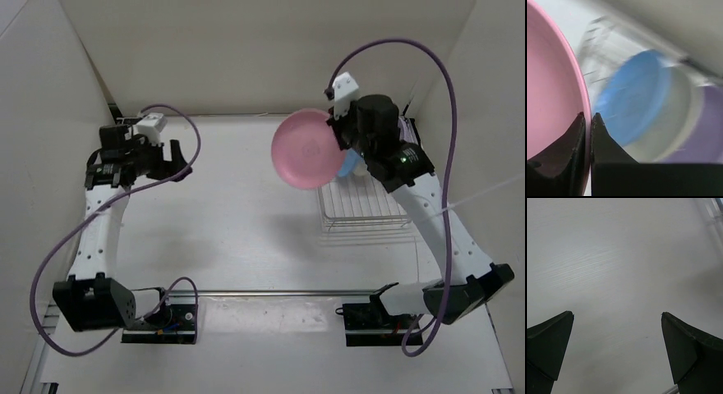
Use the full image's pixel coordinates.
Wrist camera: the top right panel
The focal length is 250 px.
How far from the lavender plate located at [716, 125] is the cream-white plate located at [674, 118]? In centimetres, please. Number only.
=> 8.6
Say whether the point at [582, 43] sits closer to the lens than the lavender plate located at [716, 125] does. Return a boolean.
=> False
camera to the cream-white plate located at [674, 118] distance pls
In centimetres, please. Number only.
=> 43.4
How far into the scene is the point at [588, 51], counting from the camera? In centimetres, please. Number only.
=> 56.7
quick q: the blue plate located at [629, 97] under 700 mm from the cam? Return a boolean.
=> True
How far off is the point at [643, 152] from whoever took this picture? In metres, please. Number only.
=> 0.449
